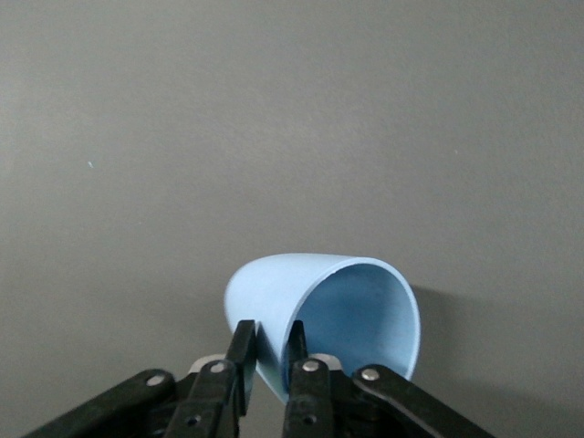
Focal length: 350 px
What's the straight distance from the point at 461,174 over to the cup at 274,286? 0.14 m.
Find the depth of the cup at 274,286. 0.16 m.
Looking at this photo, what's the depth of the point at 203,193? 0.30 m.
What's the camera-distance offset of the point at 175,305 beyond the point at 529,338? 0.11 m.
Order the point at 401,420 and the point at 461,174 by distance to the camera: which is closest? The point at 401,420.
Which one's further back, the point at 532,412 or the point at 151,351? The point at 151,351.
